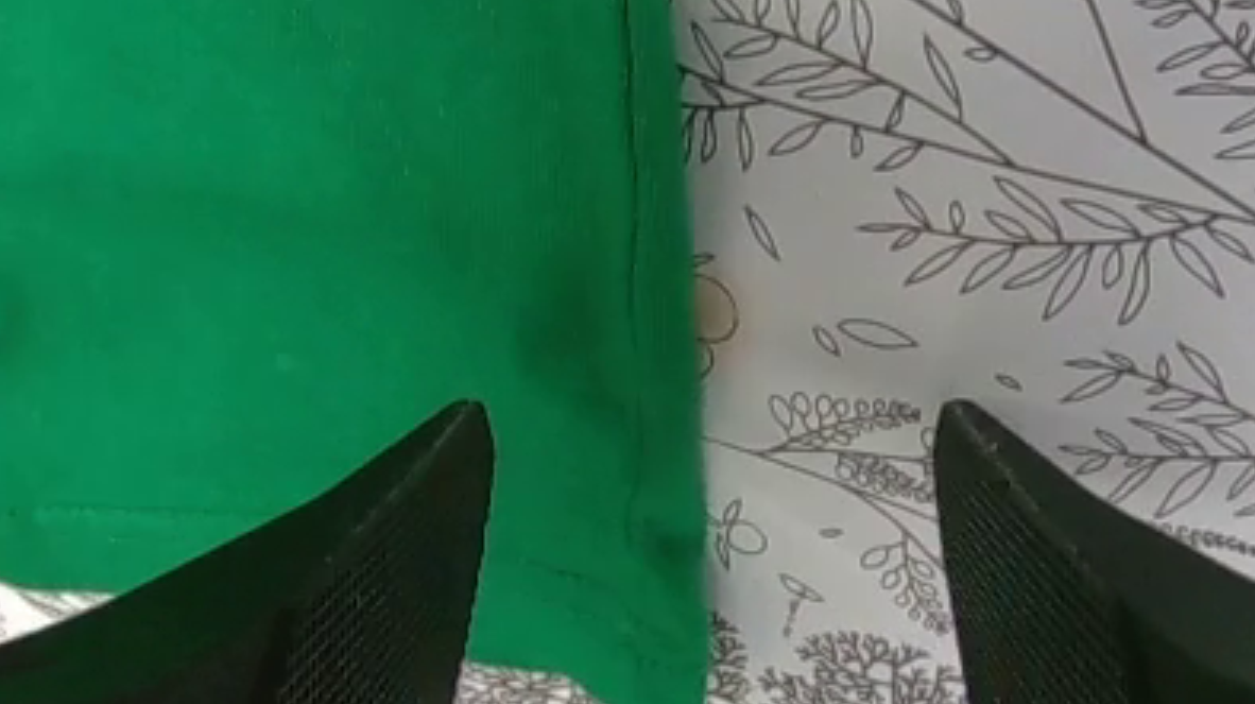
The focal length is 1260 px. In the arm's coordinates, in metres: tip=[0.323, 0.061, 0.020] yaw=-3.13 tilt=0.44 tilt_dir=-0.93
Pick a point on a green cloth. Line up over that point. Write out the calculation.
Green cloth: at (192, 78)
Where the gripper would land: (731, 381)
Error right in the picture ≈ -0.070 m
Error up in the picture ≈ 0.034 m
Picture right, in the arm's axes = (cos(yaw), sin(yaw)) = (cos(-3.13), sin(-3.13)) = (-1.000, -0.012)
Picture up, in the arm's axes = (-sin(yaw), cos(yaw)) = (0.012, -1.000)
Move = error right × picture right + error up × picture up = -0.070 × (-1.000, -0.012) + 0.034 × (0.012, -1.000) = (0.070, -0.033) m
Goal = tip + move = (0.323, 0.061) + (0.070, -0.033) = (0.393, 0.028) m
Distance to move = √(0.070² + (-0.033)²) = 0.077 m
Lined up already (within 0.02 m)? 0.077 ≥ 0.02, so no
